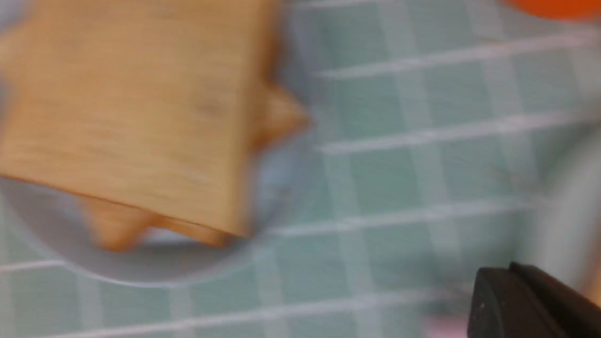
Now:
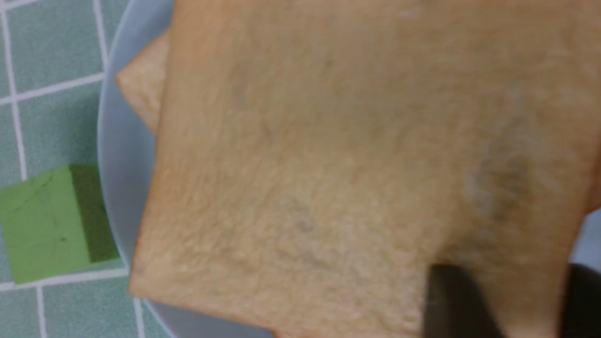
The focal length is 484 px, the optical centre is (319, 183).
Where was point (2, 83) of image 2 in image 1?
out of view
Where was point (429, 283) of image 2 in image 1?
on the gripper
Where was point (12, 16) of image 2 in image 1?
out of view
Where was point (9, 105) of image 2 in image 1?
out of view
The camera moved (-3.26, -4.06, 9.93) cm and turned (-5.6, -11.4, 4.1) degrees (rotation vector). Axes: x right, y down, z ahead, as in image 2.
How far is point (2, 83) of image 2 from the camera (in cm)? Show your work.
In image 1: out of view, so can't triangulate
Depth ≈ 22.7 cm
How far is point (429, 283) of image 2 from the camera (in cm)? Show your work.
In image 1: it moves with the camera, so can't triangulate
Depth ≈ 10.6 cm
